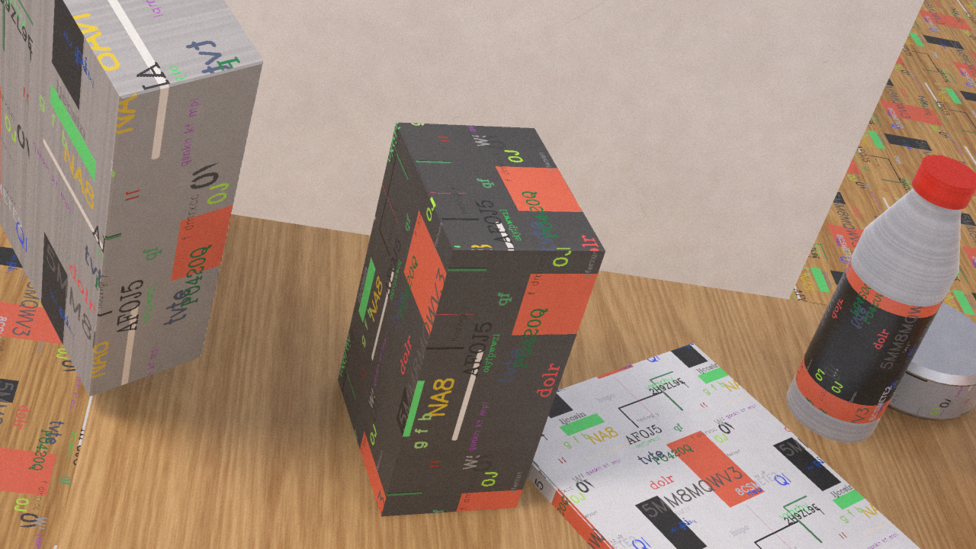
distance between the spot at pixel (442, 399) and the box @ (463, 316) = 0.048 m
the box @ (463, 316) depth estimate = 0.596 m
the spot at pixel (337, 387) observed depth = 0.727 m
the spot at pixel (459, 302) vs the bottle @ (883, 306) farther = the bottle @ (883, 306)
